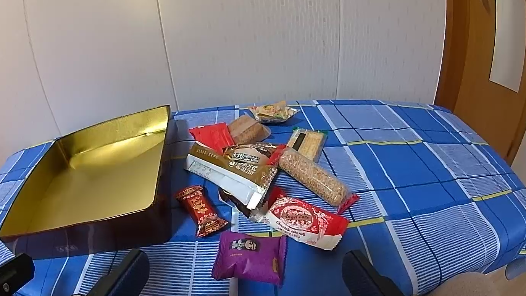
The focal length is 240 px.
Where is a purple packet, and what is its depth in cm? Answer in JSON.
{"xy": [249, 256], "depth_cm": 18.7}
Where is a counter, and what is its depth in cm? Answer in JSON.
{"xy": [422, 220], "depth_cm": 21.9}
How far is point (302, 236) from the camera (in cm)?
22.2
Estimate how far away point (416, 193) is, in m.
0.251
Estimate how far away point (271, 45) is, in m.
0.446
